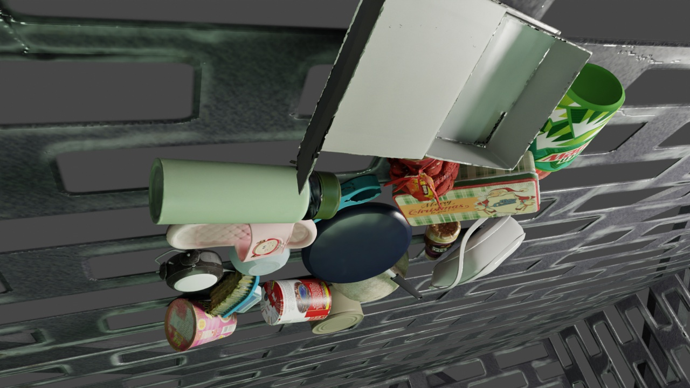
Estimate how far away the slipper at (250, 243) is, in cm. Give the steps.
Edges: (166, 239), (317, 233)
True span parallel to the image plane ≈ 22.0 cm
Apparent span = sqrt((317 - 166)^2 + (239 - 233)^2) = 151 px
Focal length ≈ 490 px
Depth = focal length * true span / apparent span = 490 * 22.0 / 151 = 71.4 cm
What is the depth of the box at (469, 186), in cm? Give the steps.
Edges: (398, 208), (538, 180)
True span parallel to the image plane ≈ 21.3 cm
Apparent span = sqrt((538 - 398)^2 + (208 - 180)^2) = 143 px
Depth = focal length * true span / apparent span = 490 * 21.3 / 143 = 73.0 cm
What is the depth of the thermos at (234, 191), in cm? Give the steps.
Edges: (149, 191), (341, 191)
True span parallel to the image plane ≈ 23.8 cm
Apparent span = 341 - 149 = 192 px
Depth = focal length * true span / apparent span = 490 * 23.8 / 192 = 60.7 cm
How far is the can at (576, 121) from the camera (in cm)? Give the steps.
Edges: (612, 73), (539, 178)
True span parallel to the image plane ≈ 17.4 cm
Apparent span = sqrt((612 - 539)^2 + (178 - 73)^2) = 128 px
Depth = focal length * true span / apparent span = 490 * 17.4 / 128 = 66.6 cm
